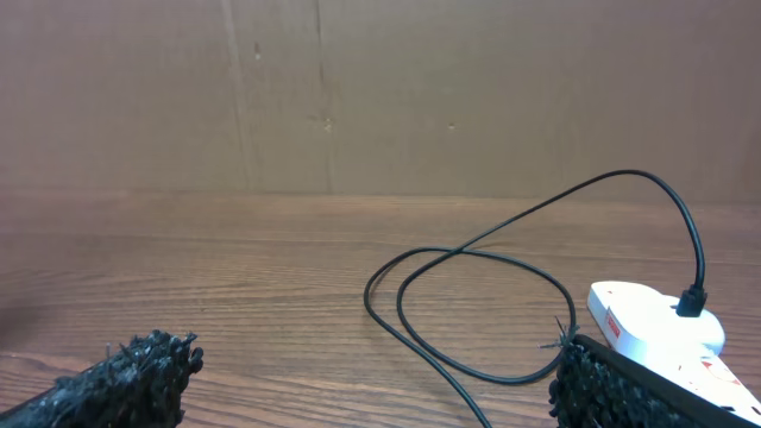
- left or right the socket at (648,323): Right.
- depth reading for the socket at (648,323): 27.9 centimetres.
